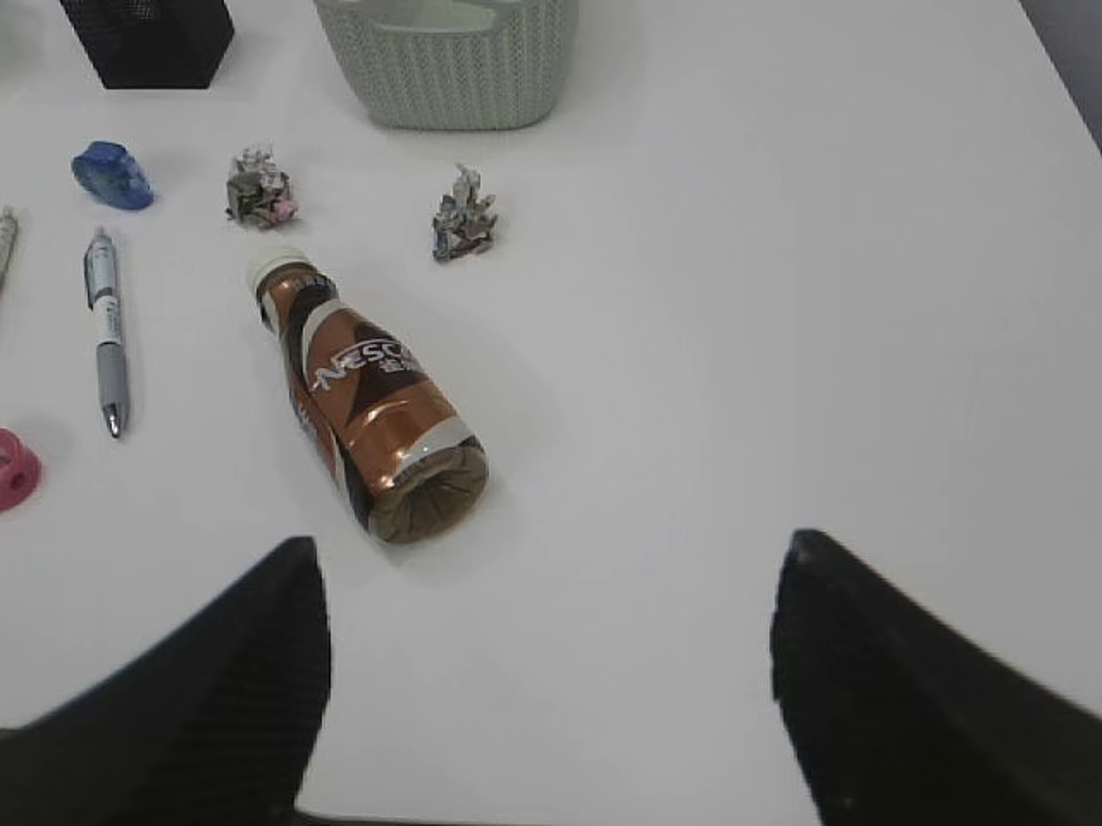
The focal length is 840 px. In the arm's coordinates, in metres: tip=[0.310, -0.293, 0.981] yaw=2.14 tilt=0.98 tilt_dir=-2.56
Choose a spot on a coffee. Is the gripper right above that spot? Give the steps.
Coffee: at (365, 401)
Where the gripper would land: (549, 768)
Gap right in the image ≈ -0.071 m
Gap up in the image ≈ 0.130 m
Image right, in the arm's axes = (cos(yaw), sin(yaw)) = (cos(2.14), sin(2.14)) = (-0.539, 0.842)
Image up, in the arm's axes = (-sin(yaw), cos(yaw)) = (-0.842, -0.539)
Move = gap right · image right + gap up · image up = -0.071 · (-0.539, 0.842) + 0.130 · (-0.842, -0.539) = (-0.071, -0.130) m
New position = tip + move = (0.310, -0.293) + (-0.071, -0.130) = (0.239, -0.423) m
Distance to move = √((-0.071)² + (-0.130)²) = 0.148 m
Lined up (within 0.02 m)? 0.148 ≥ 0.02, so no
